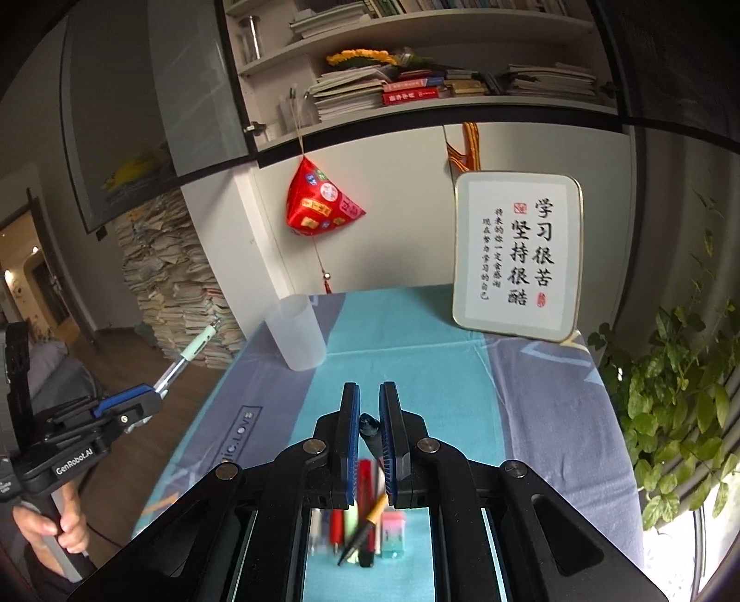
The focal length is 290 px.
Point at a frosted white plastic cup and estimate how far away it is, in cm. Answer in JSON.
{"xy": [291, 320], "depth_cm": 37.7}
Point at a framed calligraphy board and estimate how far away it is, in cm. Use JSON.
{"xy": [520, 224], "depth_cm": 34.5}
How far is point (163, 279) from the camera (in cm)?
109.5
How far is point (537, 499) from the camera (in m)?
0.056
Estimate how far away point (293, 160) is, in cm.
64.7
